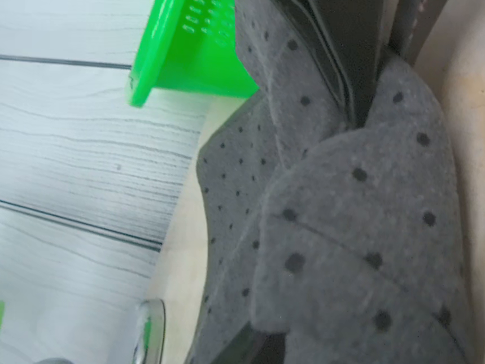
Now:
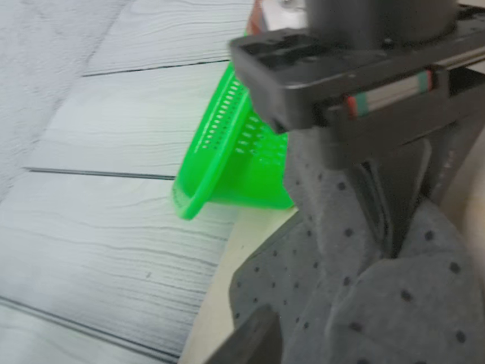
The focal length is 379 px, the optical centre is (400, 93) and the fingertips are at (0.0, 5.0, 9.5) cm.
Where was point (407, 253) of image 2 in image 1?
[370, 122]
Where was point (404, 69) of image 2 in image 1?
out of view
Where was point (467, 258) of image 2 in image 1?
[442, 132]
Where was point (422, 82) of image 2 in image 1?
out of view
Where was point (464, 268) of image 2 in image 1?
[436, 139]
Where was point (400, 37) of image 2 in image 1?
out of view
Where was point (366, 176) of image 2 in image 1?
[305, 14]
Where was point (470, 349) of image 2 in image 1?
[439, 232]
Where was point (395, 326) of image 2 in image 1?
[341, 212]
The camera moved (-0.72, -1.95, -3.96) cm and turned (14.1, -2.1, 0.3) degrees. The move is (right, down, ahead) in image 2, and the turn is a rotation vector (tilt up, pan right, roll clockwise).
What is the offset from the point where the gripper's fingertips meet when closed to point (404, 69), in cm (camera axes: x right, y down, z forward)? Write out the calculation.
Match in image 1: out of view, so can't triangulate
Estimated depth: about 11.6 cm
Right of the camera = (x - centre x) * depth / focal length = (404 - 400) * 11.6 / 379 = 0.1 cm
Down from the camera = (y - centre y) * depth / focal length = (69 - 93) * 11.6 / 379 = -0.7 cm
From the fingertips = (right, down, depth) - fingertips = (0.1, -0.7, 11.6) - (0.0, 5.0, 9.5) = (0.1, -5.7, 2.1) cm
Between the fingers? no
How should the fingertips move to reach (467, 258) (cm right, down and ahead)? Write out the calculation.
Match in image 1: (442, 132)
Lens distortion: small, but non-square pixels can throw off triangulation
Estimated depth: about 15.2 cm
Right of the camera: about 2.7 cm
Down from the camera: about 6.2 cm
From the fingertips = (right, down, depth) - fingertips = (2.7, 6.2, 15.2) - (0.0, 5.0, 9.5) = (2.7, 1.2, 5.7) cm
Between the fingers? no
